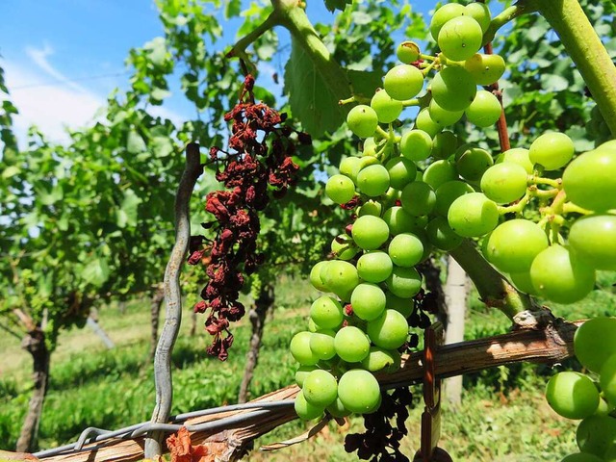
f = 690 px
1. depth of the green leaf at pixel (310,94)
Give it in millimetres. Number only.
310
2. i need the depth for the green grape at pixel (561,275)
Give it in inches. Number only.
6.0
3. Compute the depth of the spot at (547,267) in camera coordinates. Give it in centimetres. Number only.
15.5
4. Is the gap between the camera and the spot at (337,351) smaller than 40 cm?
Yes
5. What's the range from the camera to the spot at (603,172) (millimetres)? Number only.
148
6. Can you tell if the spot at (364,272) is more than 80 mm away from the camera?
Yes
